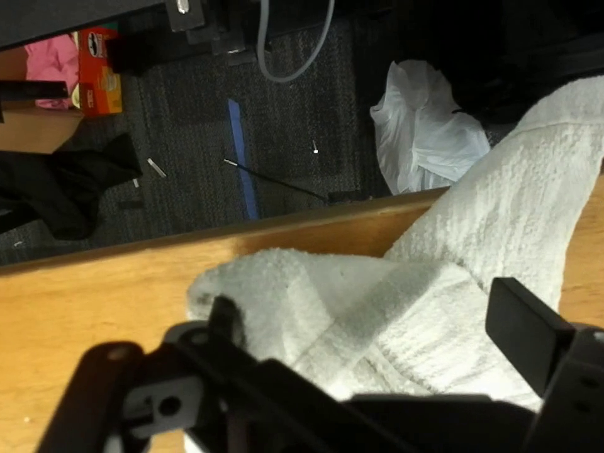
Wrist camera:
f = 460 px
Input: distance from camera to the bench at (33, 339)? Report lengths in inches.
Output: 9.7 in
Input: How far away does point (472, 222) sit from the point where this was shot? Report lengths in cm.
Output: 19.1 cm
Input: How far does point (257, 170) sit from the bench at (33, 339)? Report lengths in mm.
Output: 974 mm
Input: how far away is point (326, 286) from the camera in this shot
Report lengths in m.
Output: 0.186 m
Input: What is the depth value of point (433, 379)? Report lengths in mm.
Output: 203 mm
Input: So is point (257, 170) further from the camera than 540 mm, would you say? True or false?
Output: True
